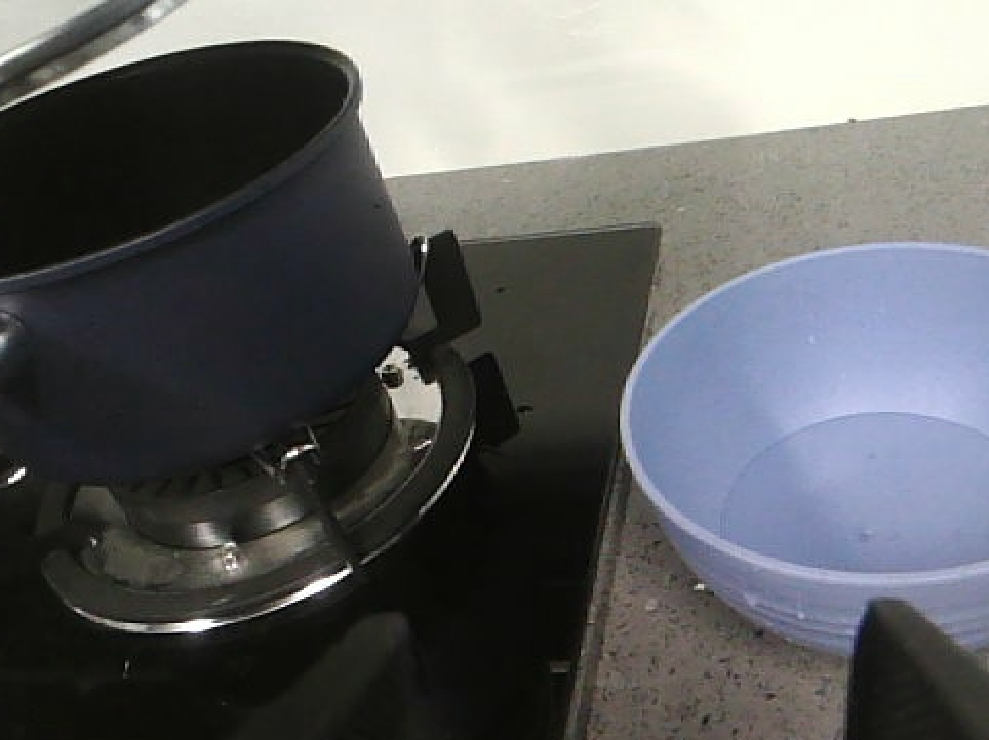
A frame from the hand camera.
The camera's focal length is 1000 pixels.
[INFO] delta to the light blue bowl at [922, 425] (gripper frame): 0.106 m to the right; 0.065 m down; 0.241 m forward
